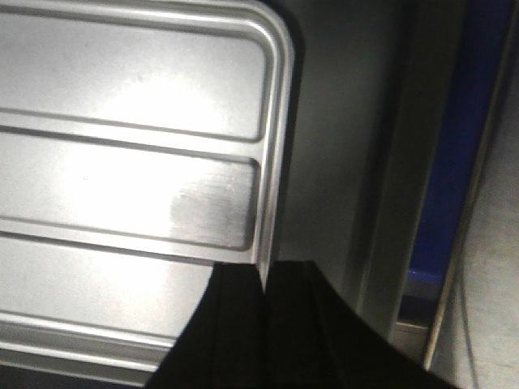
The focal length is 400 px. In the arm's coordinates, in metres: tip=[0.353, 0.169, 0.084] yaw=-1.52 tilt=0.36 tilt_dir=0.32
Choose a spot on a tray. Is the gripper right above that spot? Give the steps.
Tray: pixel (122, 186)
Spot straight below the gripper: (259, 281)
Offset right in the image ≈ -0.058 m
Offset up in the image ≈ 0.026 m
Image right, in the arm's axes = (cos(yaw), sin(yaw)) = (cos(-1.52), sin(-1.52)) = (0.051, -0.999)
Image up, in the arm's axes = (-sin(yaw), cos(yaw)) = (0.999, 0.051)
Move = offset right × image right + offset up × image up = -0.058 × (0.051, -0.999) + 0.026 × (0.999, 0.051) = (0.023, 0.059) m
Target = tip + move = (0.353, 0.169) + (0.023, 0.059) = (0.376, 0.228) m
Length of the move = √(0.023² + 0.059²) = 0.063 m
Lined up (within 0.02 m)? 0.063 ≥ 0.02, so no
